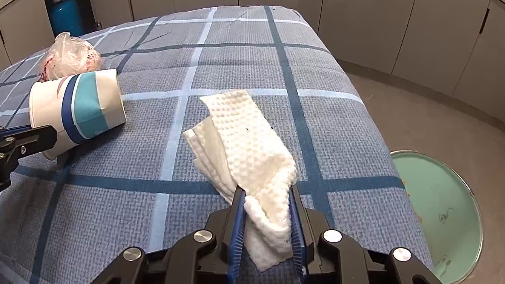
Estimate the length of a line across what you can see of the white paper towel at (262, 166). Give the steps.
Physical size ≈ 4.5 cm
Edges: (219, 193), (288, 151)
Size in pixels = √((288 - 219)² + (193 - 151)²) = 81 px
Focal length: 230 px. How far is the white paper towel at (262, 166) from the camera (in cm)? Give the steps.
Depth = focal length · physical size / size in pixels = 230 · 4.5 / 81 = 12.8 cm
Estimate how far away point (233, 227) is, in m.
0.08
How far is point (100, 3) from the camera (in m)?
1.23
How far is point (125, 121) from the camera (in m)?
0.18
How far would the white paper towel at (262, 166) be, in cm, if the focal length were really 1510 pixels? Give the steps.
Depth = focal length · physical size / size in pixels = 1510 · 4.5 / 81 = 83.9 cm
